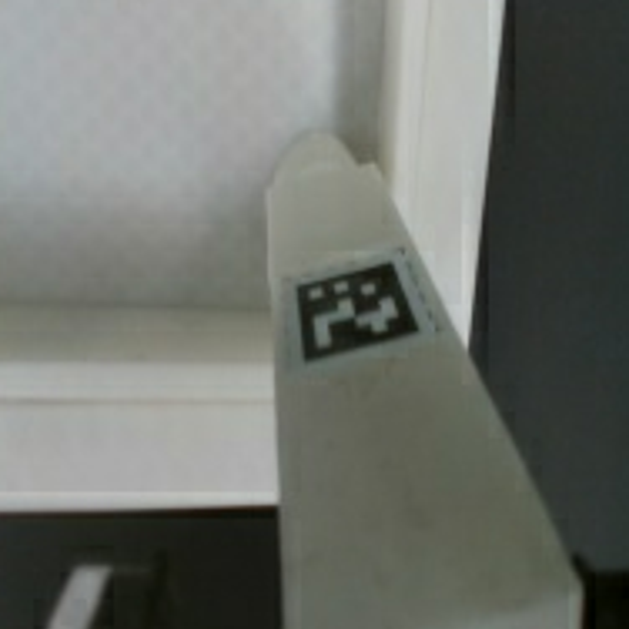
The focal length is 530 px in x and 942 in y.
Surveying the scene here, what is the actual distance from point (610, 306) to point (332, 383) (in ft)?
0.518

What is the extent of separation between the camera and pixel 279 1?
0.528 ft

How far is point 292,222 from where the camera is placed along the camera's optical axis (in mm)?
129

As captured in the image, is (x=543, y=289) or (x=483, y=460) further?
(x=543, y=289)

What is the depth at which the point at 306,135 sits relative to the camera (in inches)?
6.69

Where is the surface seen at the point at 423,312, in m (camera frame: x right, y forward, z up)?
(0.020, 0.097, 0.000)

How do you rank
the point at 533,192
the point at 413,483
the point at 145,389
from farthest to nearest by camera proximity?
the point at 533,192
the point at 145,389
the point at 413,483

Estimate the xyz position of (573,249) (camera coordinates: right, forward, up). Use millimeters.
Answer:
(95, 192, 13)

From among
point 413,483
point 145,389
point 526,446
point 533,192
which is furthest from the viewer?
point 526,446

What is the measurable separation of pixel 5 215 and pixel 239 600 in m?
0.112

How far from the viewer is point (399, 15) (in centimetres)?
14.9

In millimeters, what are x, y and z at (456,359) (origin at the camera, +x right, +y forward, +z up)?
(24, 87, -4)

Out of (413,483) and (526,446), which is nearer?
(413,483)

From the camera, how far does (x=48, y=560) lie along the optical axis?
198mm

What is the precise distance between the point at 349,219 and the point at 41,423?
0.317 ft

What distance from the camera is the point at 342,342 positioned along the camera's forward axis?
9.3cm

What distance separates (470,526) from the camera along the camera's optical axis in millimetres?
64

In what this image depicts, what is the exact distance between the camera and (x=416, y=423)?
77 mm

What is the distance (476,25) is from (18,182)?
0.453ft

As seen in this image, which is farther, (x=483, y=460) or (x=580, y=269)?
(x=580, y=269)

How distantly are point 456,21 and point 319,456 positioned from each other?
3.86 inches

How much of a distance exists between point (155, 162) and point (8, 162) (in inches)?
1.69

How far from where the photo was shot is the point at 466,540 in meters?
0.063
